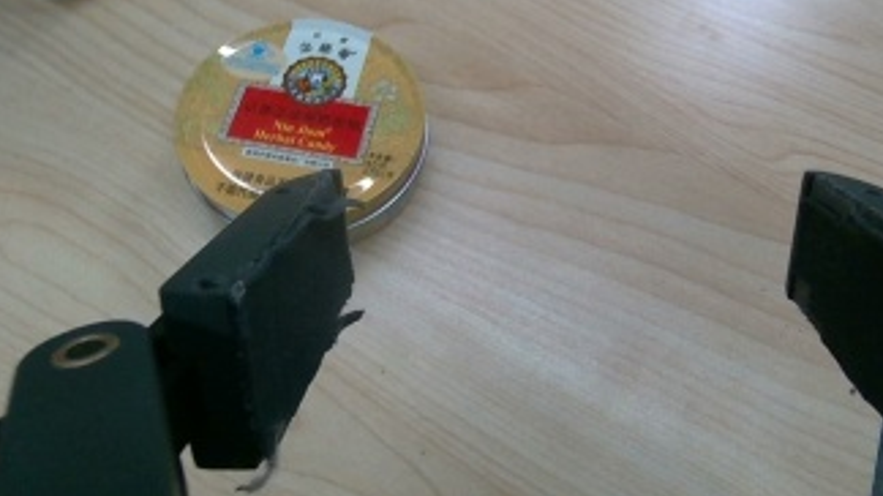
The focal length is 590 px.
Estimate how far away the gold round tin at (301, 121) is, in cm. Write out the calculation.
Physical size ~ 6.9 cm
Edge pixels: (180, 103), (426, 141)
Size in the image = sqrt((426 - 180)**2 + (141 - 103)**2) = 249 px
Distance from the camera = focal length * physical size / size in the image = 590 * 6.9 / 249 = 16.3 cm
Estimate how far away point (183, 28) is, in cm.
20.5
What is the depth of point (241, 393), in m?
0.07
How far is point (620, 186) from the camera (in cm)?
20.0
